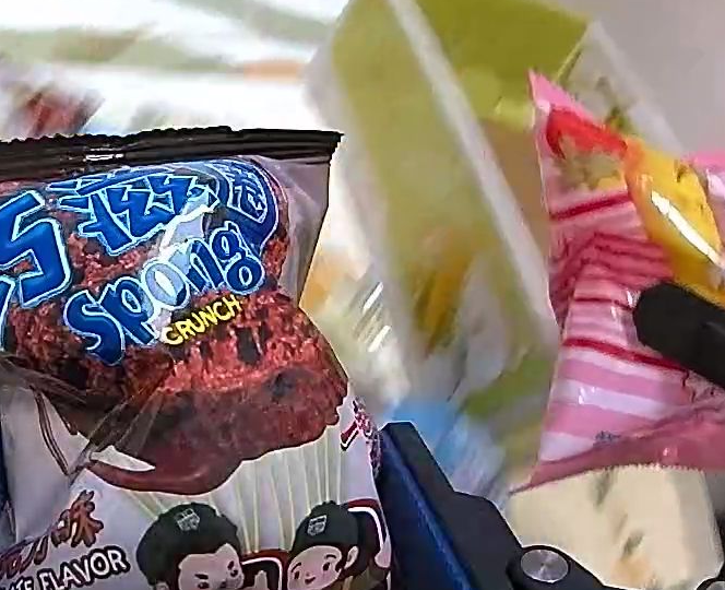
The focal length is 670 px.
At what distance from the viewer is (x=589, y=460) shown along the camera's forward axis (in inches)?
6.93

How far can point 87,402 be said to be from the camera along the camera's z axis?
0.090 m

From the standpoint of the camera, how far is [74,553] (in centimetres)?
8.3

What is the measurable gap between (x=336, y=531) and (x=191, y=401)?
1.09 inches

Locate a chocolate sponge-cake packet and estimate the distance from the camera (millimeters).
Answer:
[105,423], 89 millimeters

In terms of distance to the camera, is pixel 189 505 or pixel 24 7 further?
pixel 24 7

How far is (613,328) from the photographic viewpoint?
17.0 cm

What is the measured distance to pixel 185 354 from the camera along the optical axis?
91 millimetres

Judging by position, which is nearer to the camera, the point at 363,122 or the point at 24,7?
the point at 363,122

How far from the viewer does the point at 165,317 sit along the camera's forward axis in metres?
0.092

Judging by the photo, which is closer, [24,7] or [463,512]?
[463,512]

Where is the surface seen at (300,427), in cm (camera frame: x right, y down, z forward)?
(-0.8, 1.8, 9.3)

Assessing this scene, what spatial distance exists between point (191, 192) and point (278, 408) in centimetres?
3.6

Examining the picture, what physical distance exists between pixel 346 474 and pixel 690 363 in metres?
0.109

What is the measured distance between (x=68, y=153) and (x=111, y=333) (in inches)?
1.36

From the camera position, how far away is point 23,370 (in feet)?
0.291

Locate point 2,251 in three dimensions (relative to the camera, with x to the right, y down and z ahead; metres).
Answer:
(-0.052, -0.006, 0.089)

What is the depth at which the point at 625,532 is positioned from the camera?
45.9 centimetres
